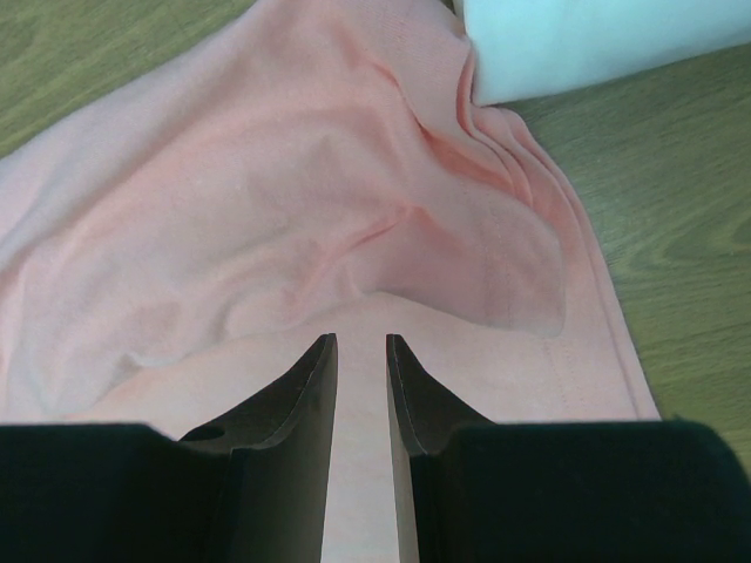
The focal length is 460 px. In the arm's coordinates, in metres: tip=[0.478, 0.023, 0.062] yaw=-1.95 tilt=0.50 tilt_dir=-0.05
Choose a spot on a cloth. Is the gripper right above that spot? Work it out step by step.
Cloth: pixel (303, 181)
Going straight down, the gripper lands at: (381, 292)
Error right in the picture ≈ -0.030 m
Error up in the picture ≈ 0.044 m
Picture right, in the arm's axes = (cos(yaw), sin(yaw)) = (cos(-1.95), sin(-1.95)) = (-0.370, -0.929)
Picture up, in the arm's axes = (-sin(yaw), cos(yaw)) = (0.929, -0.370)
Move = error right * picture right + error up * picture up = -0.030 * (-0.370, -0.929) + 0.044 * (0.929, -0.370) = (0.052, 0.012) m
Goal = tip + move = (0.478, 0.023) + (0.052, 0.012) = (0.530, 0.035) m
Length of the move = sqrt(0.052^2 + 0.012^2) = 0.053 m
Lined up (within 0.02 m)? 0.053 >= 0.02, so no
